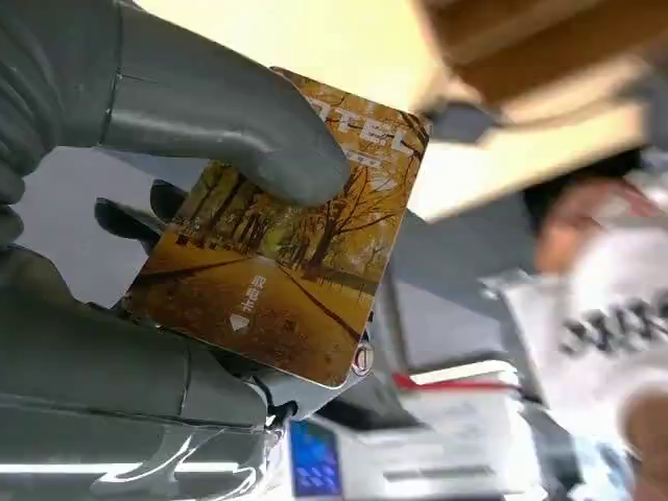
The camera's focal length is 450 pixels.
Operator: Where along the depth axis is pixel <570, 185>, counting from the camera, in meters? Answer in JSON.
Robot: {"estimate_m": 0.74}
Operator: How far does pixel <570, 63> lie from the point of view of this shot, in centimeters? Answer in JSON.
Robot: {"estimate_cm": 21}
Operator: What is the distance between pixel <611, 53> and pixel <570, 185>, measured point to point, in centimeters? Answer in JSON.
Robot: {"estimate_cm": 60}
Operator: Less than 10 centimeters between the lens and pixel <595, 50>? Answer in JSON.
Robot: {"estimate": false}
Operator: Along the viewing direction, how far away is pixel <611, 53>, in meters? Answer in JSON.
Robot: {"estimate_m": 0.20}
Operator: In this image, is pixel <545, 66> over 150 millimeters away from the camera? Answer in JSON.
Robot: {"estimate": true}
